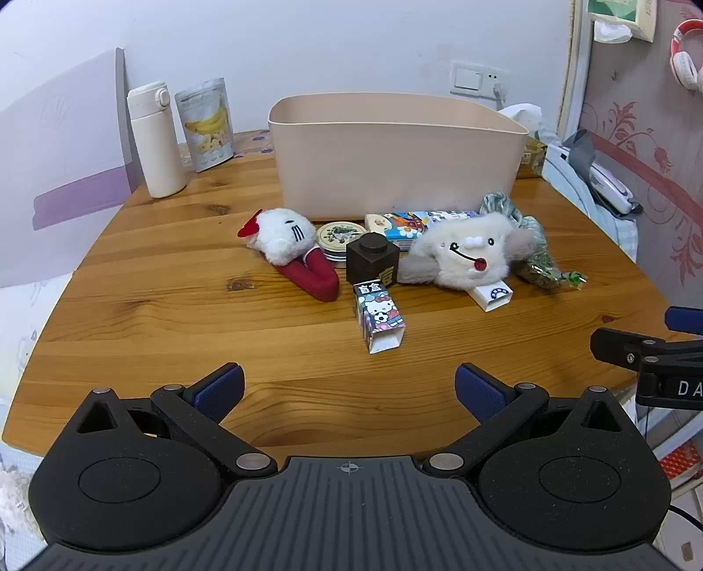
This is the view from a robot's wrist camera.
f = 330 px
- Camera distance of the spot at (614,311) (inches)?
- Approximately 10.2 inches
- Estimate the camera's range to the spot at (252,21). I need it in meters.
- Approximately 0.517 meters
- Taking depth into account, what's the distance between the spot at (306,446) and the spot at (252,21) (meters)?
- Approximately 0.781 meters
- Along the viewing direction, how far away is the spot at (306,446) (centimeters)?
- Approximately 18.2 centimeters
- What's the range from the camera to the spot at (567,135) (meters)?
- Approximately 0.765 meters
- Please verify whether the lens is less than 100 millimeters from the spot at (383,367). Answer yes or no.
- No
